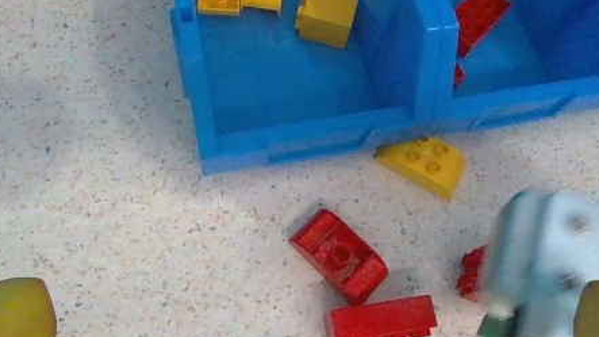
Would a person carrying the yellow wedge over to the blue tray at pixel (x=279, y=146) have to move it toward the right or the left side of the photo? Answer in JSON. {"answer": "left"}
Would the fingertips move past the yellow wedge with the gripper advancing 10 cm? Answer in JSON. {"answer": false}
